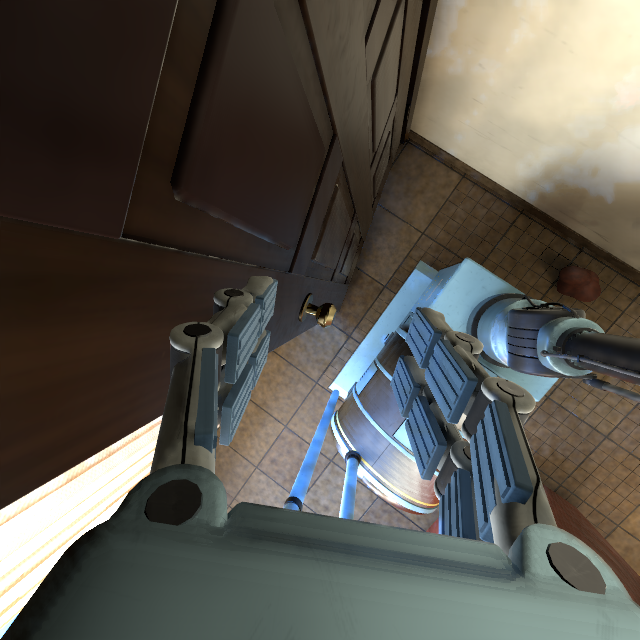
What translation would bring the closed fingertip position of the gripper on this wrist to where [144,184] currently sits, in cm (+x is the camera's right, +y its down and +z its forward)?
(-10.3, -8.8, 2.2)

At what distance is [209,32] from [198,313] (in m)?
0.181

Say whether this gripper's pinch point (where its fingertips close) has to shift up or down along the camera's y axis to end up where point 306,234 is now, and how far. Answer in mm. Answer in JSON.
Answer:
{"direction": "up", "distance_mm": 148}

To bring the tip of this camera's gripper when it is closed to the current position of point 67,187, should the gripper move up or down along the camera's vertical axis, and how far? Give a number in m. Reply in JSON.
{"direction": "up", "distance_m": 0.068}

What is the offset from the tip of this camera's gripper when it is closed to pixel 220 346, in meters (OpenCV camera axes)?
(-0.038, -0.007, -0.054)

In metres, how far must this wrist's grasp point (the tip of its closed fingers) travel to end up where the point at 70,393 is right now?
0.142

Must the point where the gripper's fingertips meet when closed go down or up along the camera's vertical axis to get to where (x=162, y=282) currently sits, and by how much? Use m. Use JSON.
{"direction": "up", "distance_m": 0.039}

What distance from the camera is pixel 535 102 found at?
857 mm

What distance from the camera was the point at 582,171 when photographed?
3.211 ft

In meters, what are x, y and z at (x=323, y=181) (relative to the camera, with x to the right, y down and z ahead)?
(0.005, -0.209, 0.475)

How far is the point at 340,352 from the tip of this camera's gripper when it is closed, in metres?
1.447

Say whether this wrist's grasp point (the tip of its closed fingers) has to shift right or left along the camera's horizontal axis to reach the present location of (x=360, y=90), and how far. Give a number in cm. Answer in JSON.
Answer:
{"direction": "right", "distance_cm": 5.5}

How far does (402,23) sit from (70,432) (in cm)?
86.2

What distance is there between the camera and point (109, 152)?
0.454 feet

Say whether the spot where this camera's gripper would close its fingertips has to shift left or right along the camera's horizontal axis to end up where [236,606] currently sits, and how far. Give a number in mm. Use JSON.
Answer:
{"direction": "left", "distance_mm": 18}

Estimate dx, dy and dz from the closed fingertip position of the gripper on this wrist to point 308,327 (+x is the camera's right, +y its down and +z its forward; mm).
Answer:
(-39, 5, 674)

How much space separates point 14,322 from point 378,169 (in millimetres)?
1075

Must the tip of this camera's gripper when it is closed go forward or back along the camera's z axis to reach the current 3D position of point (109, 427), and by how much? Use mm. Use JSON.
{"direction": "forward", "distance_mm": 56}

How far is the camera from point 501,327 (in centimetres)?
73.7

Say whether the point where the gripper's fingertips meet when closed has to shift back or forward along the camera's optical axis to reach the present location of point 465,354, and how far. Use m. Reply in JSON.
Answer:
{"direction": "back", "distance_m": 0.034}
